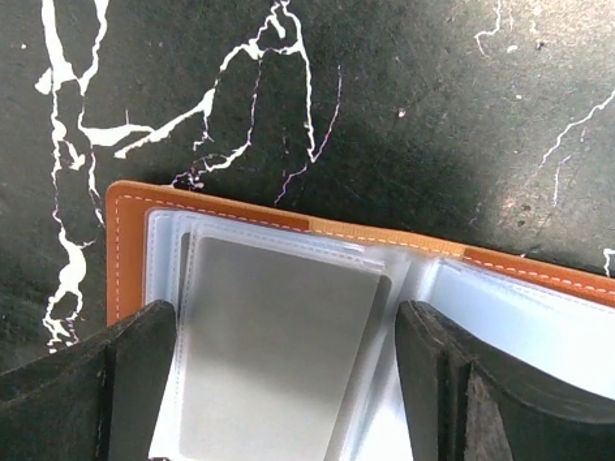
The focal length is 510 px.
Estimate depth: the pale grey credit card @ 272,365.
a: 282mm
b: 157mm
b: 157mm
Is the spot at pixel 140,459 less than 200mm from the camera?
a: Yes
b: No
a: Yes
What's nearer the camera in this picture, the spot at pixel 417,279 or the spot at pixel 442,8?
a: the spot at pixel 417,279
b: the spot at pixel 442,8
b: the spot at pixel 442,8
What's the depth to the spot at pixel 583,158?
a: 128mm
b: 239mm
a: 128mm
Could you tell me how far apart the spot at pixel 439,309 and the pale grey credit card @ 272,365 really are?
a: 54mm
b: 26mm
c: 13mm
a: 54mm
camera to the spot at pixel 439,309 distance pls
a: 305mm
b: 145mm
b: 145mm
Estimate depth: the spot at pixel 125,405.
a: 204mm
b: 106mm
c: 392mm
d: 55mm
b: 106mm
